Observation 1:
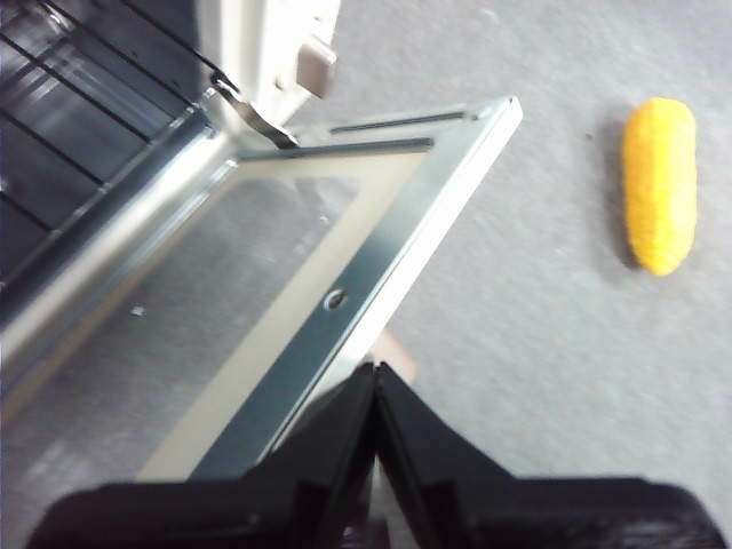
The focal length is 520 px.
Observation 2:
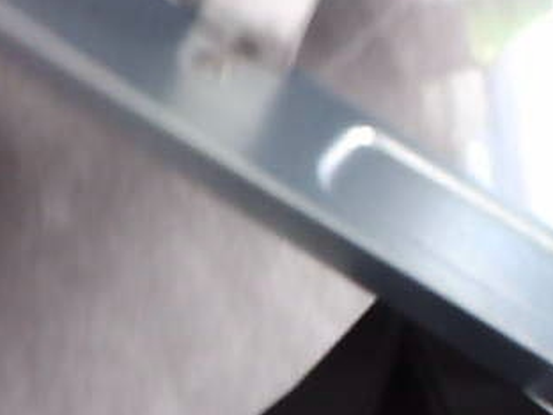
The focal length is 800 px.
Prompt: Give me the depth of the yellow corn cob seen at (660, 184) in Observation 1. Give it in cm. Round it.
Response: 35

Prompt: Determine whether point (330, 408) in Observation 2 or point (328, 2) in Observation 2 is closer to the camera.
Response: point (330, 408) in Observation 2

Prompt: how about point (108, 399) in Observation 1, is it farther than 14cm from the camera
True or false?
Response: true

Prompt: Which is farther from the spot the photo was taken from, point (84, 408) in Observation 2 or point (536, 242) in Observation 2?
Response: point (84, 408) in Observation 2

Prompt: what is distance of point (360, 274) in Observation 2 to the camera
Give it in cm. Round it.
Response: 10

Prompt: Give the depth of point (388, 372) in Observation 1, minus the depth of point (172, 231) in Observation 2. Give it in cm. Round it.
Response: -9

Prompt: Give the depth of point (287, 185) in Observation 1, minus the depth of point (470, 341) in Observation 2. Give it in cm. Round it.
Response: 15

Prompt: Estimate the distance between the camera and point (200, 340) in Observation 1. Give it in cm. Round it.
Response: 28

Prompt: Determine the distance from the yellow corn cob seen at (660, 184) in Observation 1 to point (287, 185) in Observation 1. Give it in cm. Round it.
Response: 25

